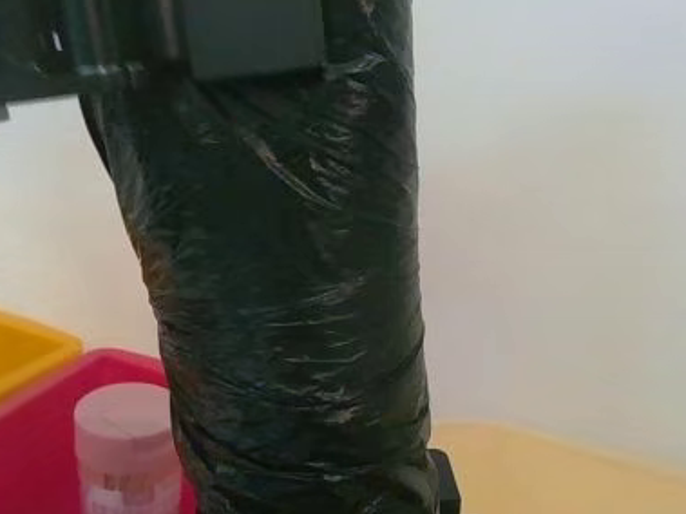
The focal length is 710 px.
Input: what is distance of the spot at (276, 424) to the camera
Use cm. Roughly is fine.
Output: 11
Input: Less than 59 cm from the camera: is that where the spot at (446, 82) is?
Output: yes
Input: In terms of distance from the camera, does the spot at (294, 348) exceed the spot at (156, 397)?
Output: no
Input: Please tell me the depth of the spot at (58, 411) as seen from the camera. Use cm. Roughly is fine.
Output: 36
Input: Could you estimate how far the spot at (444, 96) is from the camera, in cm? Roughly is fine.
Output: 40
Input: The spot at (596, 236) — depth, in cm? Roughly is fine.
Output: 39
